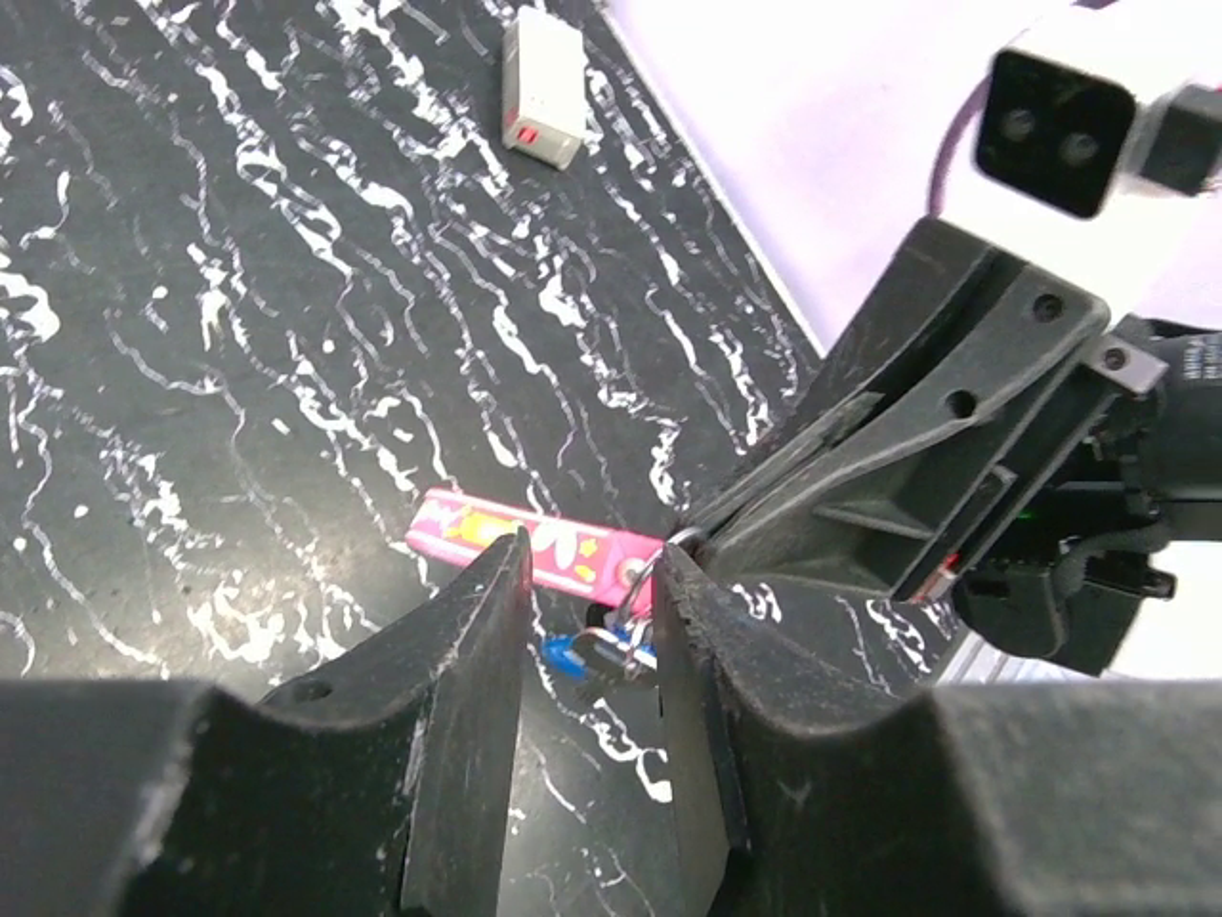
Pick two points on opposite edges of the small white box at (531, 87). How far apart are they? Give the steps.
Physical size ≈ 6.2 cm
Endpoints: (503, 87), (583, 87)
Size in pixels = 583 − 503 = 80 px
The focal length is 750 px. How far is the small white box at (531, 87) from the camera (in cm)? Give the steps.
Depth = focal length × physical size ÷ size in pixels = 750 × 6.2 ÷ 80 = 58.1 cm
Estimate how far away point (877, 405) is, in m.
0.21
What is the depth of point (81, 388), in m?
0.37
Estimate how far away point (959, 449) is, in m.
0.21
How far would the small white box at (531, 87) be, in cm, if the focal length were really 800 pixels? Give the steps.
Depth = focal length × physical size ÷ size in pixels = 800 × 6.2 ÷ 80 = 62.0 cm
